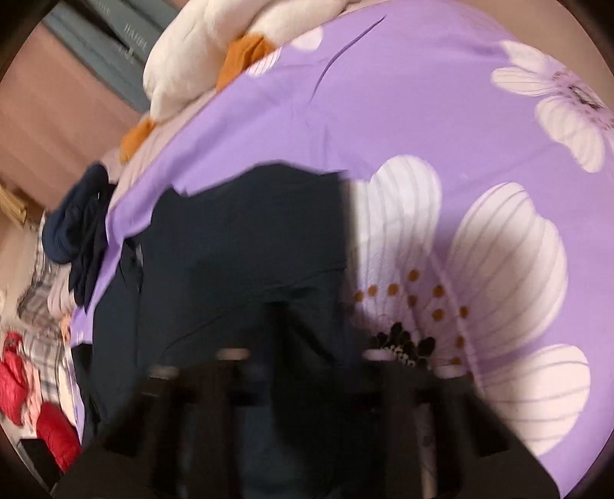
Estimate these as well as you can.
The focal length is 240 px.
Is the spot at (164, 186) out past 8 inches from the camera?
Answer: yes
The spot at (448, 280) vs the spot at (285, 100): is the first one nearer the camera?
Answer: yes
How much distance lies between the spot at (164, 186) and the spot at (285, 100), point to point (inches)? A rough figure will do. Just the number.
Answer: 9
Do you think the spot at (393, 102) or the spot at (170, 270) is closer to the camera?
Answer: spot at (393, 102)
How far is the spot at (307, 95) away from the spot at (448, 280) (inches)? A rough figure will do. Just the number.
Answer: 10
